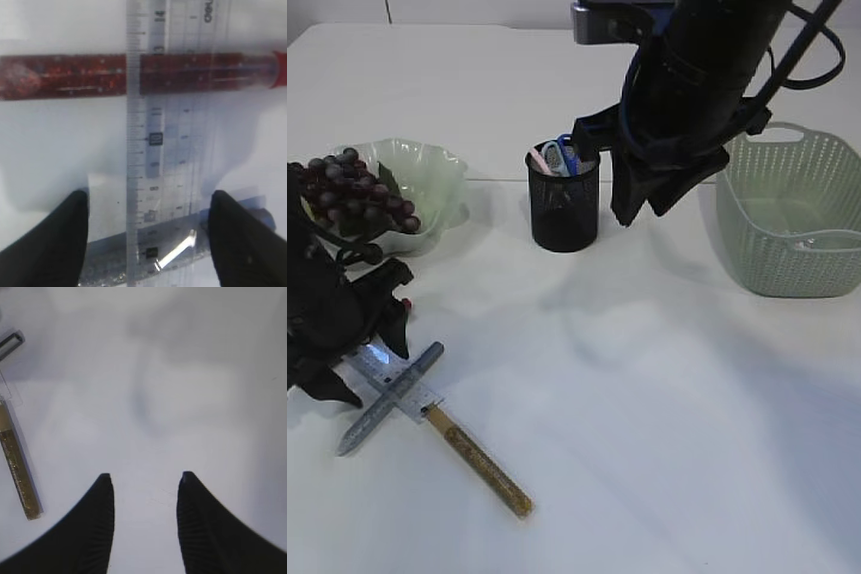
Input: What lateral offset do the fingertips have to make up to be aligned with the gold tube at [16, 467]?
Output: 0.13 metres to the left
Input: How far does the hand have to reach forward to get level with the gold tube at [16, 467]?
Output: 0.16 metres
